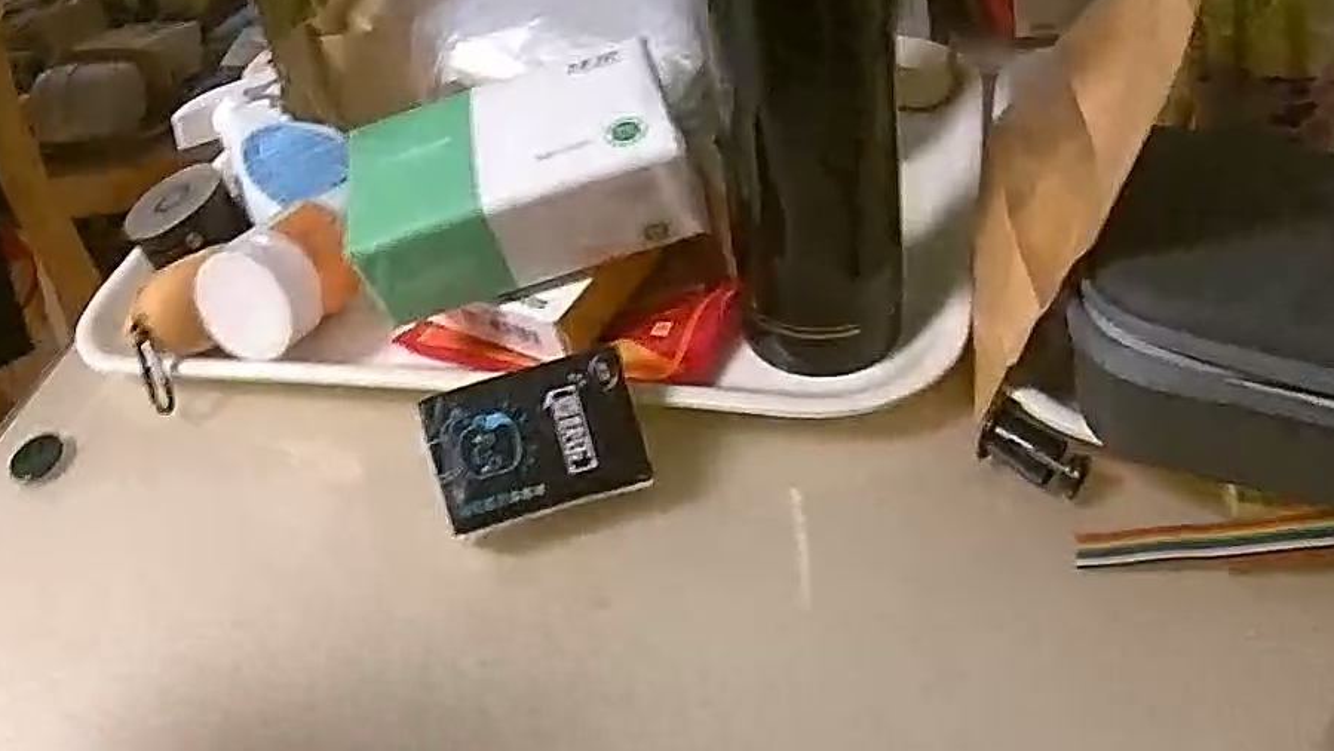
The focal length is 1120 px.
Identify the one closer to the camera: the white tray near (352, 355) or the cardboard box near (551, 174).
The cardboard box

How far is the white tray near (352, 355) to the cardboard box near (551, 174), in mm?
Roughly 135 millimetres

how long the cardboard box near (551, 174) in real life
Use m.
Roughly 0.131 metres

